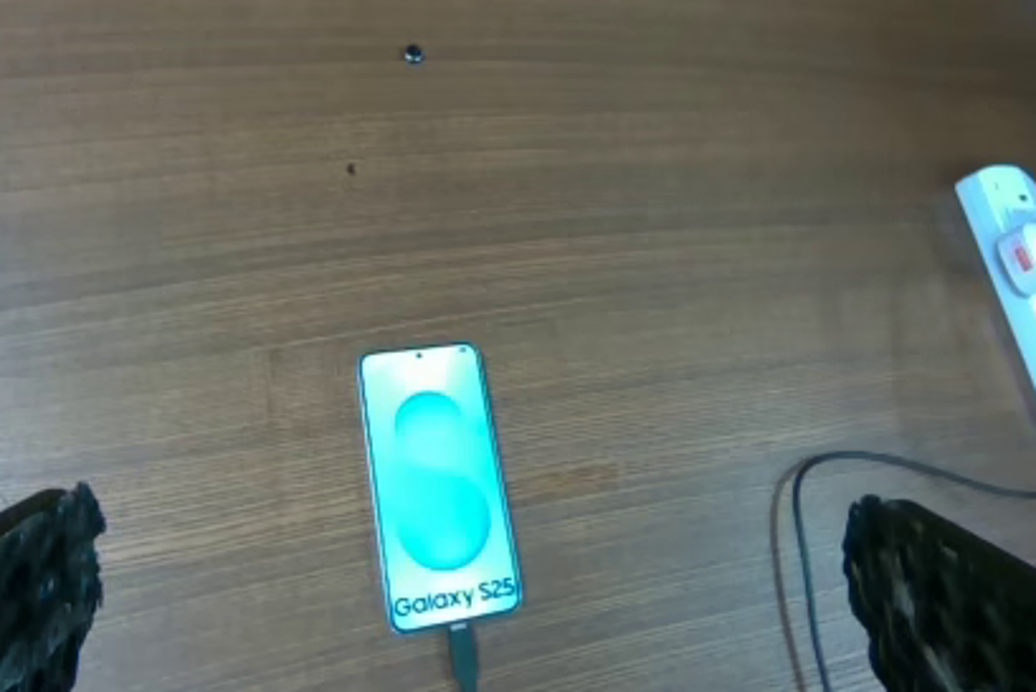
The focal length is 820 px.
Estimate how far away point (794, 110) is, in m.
0.624
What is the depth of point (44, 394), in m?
0.411
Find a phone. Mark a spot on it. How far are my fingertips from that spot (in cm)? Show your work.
Where the fingertips would meet: at (479, 536), depth ~ 9.5 cm
Phone: at (449, 561), depth ~ 42.5 cm
Forward = object depth - fingertip depth = 42.5 - 9.5 = 33.0 cm
Right of the fingertips ~ -1.9 cm
Down from the fingertips ~ 13.0 cm
Distance = sqrt(forward**2 + right**2 + down**2) = sqrt(33.0**2 + (-1.9)**2 + 13.0**2) = 35.5 cm
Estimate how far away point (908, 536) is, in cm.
9.1
